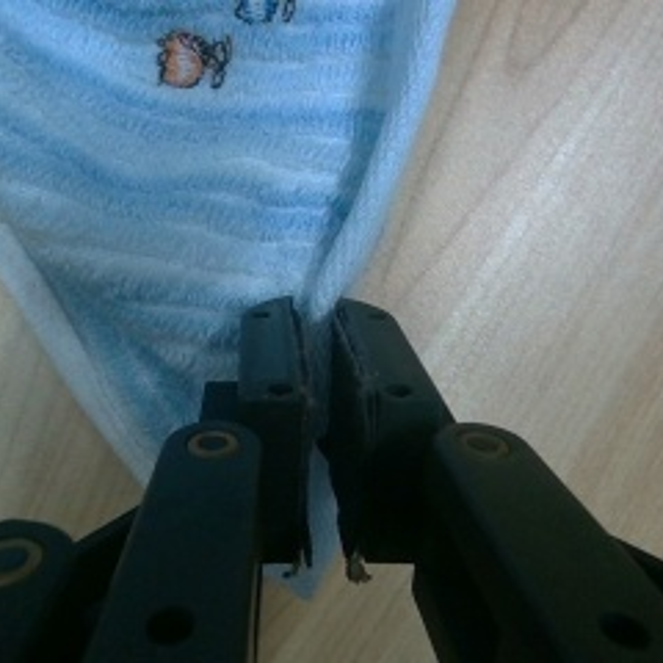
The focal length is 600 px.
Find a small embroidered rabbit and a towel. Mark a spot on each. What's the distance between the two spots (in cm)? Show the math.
Small embroidered rabbit: pixel (194, 56), depth ≈ 9.2 cm
Towel: pixel (164, 142), depth ≈ 9.5 cm
Difference across the image ≈ 1.3 cm
Depth difference = 9.5 - 9.2 = 0.3 cm
Total distance = sqrt(difference across the image^2 + depth difference^2) = sqrt(1.3^2 + 0.3^2) = 1.3 cm
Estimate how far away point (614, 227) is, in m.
0.117
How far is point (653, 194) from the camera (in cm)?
11.6
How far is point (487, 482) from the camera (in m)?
0.064
